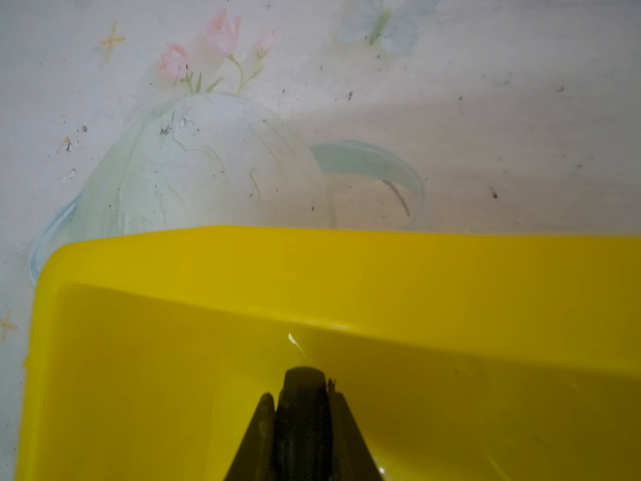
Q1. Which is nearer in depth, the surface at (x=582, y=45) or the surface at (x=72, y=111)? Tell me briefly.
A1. the surface at (x=582, y=45)

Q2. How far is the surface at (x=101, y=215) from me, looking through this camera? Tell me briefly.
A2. The camera is 17.6cm from the surface at (x=101, y=215).

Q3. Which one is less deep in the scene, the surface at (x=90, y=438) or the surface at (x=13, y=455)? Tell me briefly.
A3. The surface at (x=90, y=438) is closer to the camera.

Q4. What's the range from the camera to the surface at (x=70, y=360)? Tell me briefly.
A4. About 7.0cm.

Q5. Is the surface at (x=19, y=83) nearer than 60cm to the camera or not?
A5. yes

